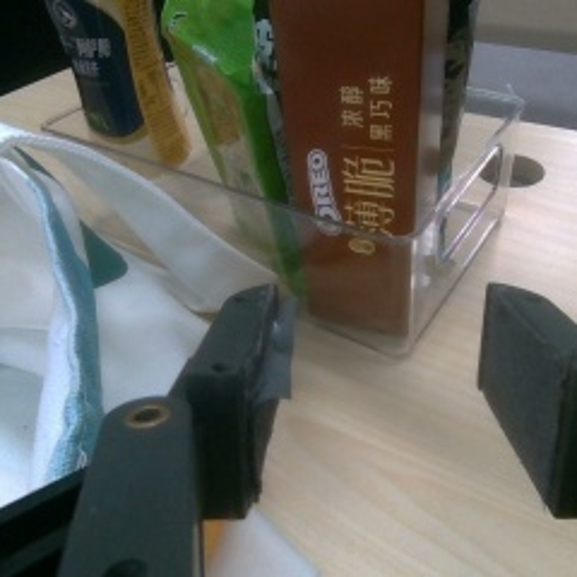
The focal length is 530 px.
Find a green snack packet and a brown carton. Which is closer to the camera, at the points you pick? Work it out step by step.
Green snack packet: at (205, 25), depth ~ 22.5 cm
Brown carton: at (361, 46), depth ~ 17.5 cm
Comparison: 17.5 < 22.5
Closer to the camera: brown carton
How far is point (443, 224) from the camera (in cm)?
24.1
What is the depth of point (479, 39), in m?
1.470
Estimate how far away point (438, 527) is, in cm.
20.3
